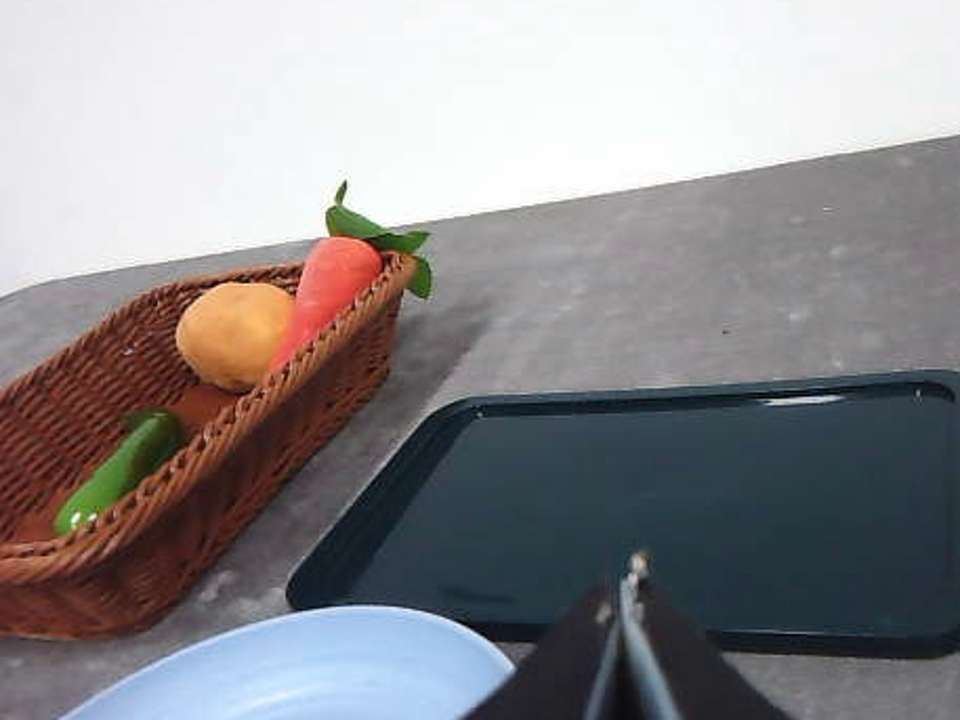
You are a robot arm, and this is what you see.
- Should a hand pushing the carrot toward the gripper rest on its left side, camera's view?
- Yes.
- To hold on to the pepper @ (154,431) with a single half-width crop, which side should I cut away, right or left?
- Right.
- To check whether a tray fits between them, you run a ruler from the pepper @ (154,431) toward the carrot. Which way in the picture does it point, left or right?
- Right.
